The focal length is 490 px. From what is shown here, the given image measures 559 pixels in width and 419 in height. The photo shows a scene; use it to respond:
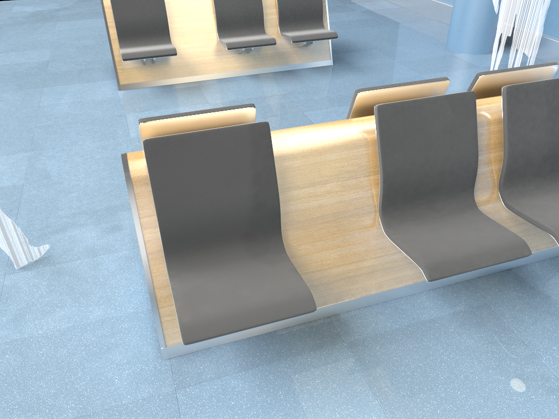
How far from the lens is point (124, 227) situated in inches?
113

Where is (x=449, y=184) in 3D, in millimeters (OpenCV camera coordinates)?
(784, -114, 2237)

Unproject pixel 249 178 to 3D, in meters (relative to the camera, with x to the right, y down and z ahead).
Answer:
(-0.12, -0.12, 1.93)

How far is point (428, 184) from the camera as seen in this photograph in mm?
2196

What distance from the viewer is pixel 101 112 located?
4.33m

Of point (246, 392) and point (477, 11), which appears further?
point (477, 11)

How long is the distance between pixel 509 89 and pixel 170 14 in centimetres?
357

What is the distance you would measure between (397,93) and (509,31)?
2788mm

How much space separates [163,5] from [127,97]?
0.95 meters

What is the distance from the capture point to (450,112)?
2143 millimetres

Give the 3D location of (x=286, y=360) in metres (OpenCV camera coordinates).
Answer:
(0.03, 0.64, 2.06)

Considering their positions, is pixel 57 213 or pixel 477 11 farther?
pixel 477 11

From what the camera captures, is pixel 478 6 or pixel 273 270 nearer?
pixel 273 270

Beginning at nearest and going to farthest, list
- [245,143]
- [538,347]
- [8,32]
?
[245,143], [538,347], [8,32]

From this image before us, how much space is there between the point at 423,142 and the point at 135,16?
352cm

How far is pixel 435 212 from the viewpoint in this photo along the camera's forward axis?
2.25m

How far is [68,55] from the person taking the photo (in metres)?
5.79

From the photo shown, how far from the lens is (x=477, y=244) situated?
2.03 m

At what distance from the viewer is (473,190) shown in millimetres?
2299

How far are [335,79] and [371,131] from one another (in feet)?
9.79

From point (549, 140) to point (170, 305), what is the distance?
1920 millimetres

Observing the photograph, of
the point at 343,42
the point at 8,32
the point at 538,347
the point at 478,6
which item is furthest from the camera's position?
the point at 8,32

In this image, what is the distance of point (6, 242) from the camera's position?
246cm
